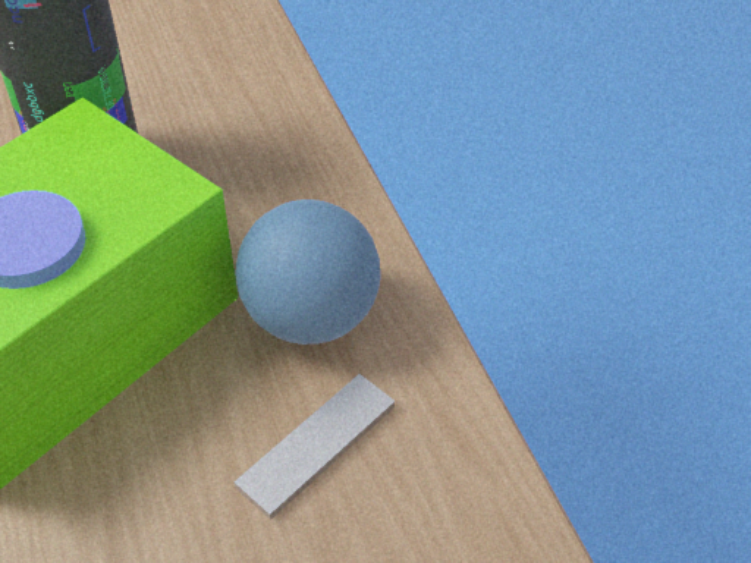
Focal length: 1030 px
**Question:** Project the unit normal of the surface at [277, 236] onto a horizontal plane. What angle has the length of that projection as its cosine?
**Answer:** 67 degrees

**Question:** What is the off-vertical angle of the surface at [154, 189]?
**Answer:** 90 degrees

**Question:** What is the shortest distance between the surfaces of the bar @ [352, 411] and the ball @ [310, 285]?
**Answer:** 0.017 metres

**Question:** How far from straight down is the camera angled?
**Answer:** 41 degrees

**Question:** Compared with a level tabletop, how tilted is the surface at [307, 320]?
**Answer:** 82 degrees

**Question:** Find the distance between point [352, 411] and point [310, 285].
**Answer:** 0.055 metres

